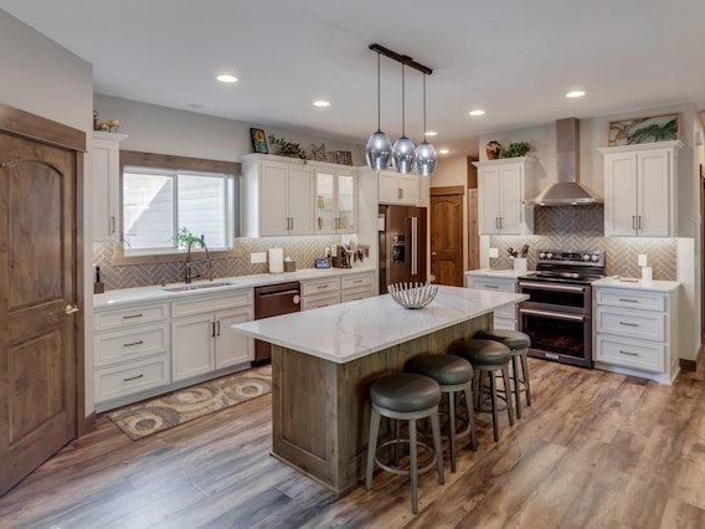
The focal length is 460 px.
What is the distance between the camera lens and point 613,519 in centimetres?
236

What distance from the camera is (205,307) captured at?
4340 mm

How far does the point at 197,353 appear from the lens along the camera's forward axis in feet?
14.2

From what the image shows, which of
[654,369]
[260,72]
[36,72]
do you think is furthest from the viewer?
[654,369]

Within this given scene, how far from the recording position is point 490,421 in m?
3.53

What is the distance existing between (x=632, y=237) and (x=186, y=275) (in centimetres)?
473

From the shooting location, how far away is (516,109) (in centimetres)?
483

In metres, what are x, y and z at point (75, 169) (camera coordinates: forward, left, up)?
(3.22, 1.94, 0.66)

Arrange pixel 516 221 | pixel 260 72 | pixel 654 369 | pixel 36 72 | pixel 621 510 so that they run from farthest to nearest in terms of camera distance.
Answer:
pixel 516 221 > pixel 654 369 > pixel 260 72 > pixel 36 72 > pixel 621 510

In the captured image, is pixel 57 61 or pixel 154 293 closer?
pixel 57 61

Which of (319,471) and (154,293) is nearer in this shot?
(319,471)

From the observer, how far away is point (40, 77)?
114 inches

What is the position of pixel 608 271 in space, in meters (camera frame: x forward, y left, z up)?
(5.14, -2.85, -0.08)

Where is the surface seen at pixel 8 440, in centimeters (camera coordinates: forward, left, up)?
(262, 196, -100)

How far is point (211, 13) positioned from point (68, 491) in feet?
9.43

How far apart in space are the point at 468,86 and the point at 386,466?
314 centimetres

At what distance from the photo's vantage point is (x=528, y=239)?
5752 millimetres

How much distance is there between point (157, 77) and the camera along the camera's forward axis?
12.2 feet

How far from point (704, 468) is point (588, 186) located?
324 centimetres

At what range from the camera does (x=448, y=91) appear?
4.15 meters

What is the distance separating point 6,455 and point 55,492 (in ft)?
1.12

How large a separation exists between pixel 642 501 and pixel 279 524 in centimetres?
196
